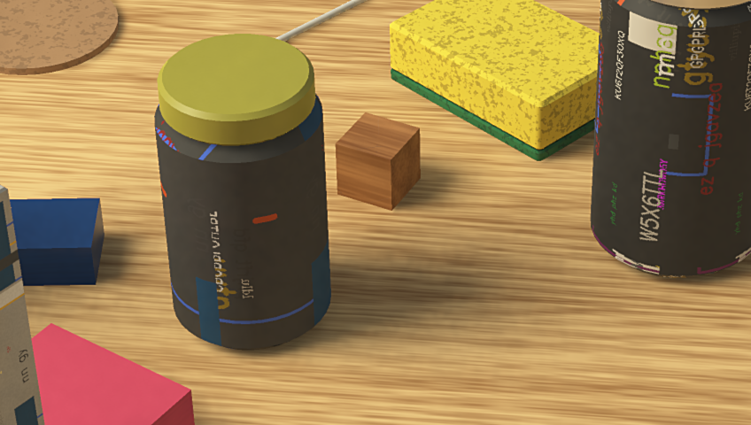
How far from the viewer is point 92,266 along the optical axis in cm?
93.4

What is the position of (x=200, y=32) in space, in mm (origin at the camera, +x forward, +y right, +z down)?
(1107, -91, -94)

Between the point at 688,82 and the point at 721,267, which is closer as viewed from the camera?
the point at 688,82

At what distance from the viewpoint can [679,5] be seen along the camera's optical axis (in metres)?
0.849

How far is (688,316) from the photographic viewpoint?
2.996ft

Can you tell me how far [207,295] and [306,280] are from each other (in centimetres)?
4.2

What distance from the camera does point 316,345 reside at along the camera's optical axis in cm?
90.3

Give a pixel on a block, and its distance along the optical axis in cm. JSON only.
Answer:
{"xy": [378, 161], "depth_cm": 96.5}

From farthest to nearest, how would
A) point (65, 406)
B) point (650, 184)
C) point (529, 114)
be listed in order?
point (529, 114)
point (650, 184)
point (65, 406)

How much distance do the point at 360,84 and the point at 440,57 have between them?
55mm

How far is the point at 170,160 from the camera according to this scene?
2.793 ft

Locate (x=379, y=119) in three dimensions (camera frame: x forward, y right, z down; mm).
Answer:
(988, 2, -43)

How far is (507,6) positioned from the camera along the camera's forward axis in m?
1.056

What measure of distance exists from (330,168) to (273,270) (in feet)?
0.471

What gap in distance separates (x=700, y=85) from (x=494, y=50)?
0.578ft

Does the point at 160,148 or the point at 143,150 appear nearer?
the point at 160,148

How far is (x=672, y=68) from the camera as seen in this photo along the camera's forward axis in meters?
0.864

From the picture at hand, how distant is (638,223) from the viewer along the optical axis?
916 millimetres
